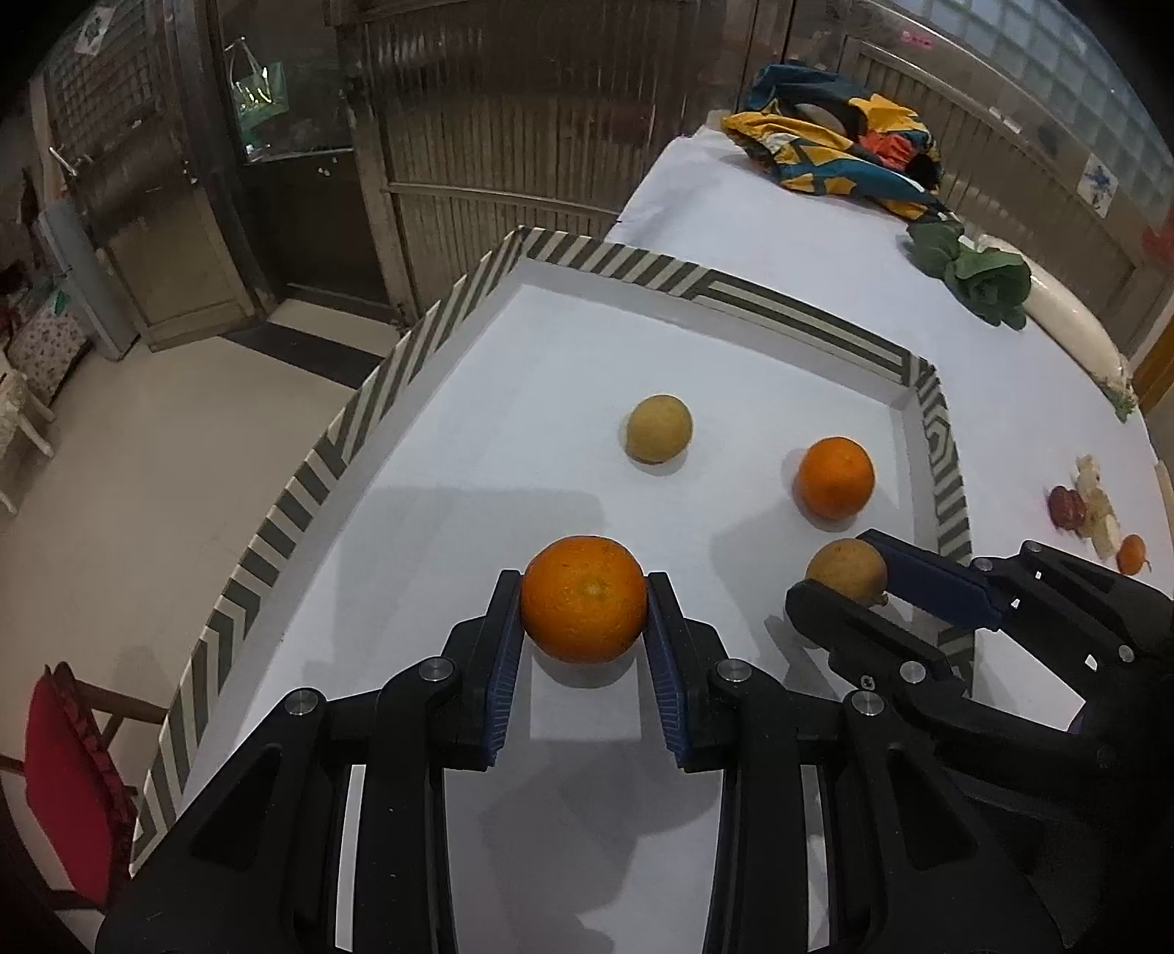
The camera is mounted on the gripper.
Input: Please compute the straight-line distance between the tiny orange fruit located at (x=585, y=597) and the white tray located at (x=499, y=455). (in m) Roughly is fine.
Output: 0.08 m
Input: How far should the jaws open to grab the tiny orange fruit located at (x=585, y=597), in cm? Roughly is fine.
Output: 3 cm
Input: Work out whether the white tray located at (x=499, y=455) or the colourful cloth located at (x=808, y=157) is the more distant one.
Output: the colourful cloth
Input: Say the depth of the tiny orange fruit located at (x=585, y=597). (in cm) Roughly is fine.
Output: 10 cm
